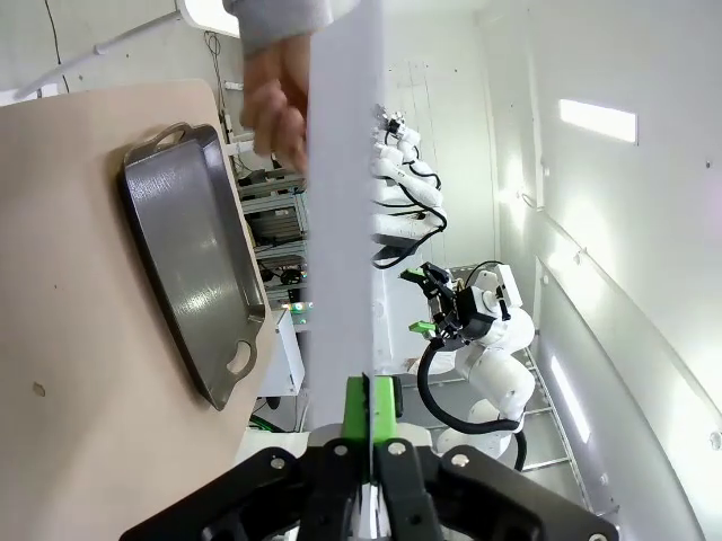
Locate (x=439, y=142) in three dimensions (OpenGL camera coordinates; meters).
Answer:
(1.077, 1.680, -5.152)

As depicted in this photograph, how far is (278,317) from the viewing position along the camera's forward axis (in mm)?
2233

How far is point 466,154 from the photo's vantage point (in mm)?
5202

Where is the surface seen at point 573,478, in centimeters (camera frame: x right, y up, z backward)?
(191.8, -186.4, -292.4)

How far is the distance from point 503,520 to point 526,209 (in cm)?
476.1

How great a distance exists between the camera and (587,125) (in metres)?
2.508

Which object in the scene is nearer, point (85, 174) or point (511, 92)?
point (85, 174)

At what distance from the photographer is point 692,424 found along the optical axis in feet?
5.120

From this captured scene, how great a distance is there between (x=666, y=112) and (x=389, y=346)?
2.075 metres

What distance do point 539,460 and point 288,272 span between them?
2.813 metres

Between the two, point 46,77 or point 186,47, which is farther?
point 186,47

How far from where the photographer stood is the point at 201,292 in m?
0.598

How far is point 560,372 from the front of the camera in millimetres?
3673

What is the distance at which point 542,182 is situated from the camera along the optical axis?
3692 mm

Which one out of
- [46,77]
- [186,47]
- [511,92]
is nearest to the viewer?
[46,77]

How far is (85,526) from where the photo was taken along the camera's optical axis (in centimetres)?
27.0

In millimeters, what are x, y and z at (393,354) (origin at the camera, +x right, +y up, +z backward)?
(216, -526, -2465)

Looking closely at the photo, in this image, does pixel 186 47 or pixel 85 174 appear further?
pixel 186 47

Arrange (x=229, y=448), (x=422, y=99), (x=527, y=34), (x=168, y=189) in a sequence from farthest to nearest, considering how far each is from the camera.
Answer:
(x=422, y=99)
(x=527, y=34)
(x=229, y=448)
(x=168, y=189)

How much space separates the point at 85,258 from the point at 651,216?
2581 mm

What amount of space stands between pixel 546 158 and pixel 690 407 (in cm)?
262.0

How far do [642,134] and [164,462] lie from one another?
8.488 ft

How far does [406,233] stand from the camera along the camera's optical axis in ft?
7.303
